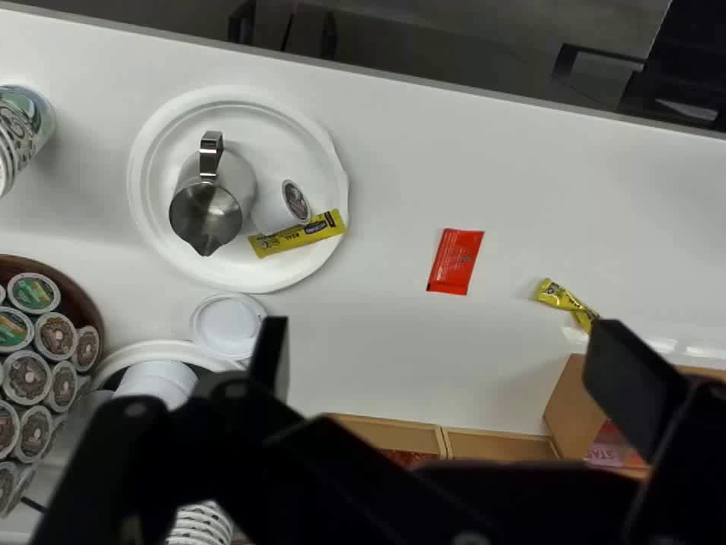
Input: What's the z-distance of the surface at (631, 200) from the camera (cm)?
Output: 61.7 cm
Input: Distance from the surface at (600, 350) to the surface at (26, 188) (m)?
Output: 0.582 m
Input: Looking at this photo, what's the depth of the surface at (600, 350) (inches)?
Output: 6.1 in
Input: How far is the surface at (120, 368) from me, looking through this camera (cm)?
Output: 64.1 cm
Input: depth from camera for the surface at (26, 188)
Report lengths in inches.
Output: 21.8 in
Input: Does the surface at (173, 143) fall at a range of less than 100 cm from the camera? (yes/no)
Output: yes
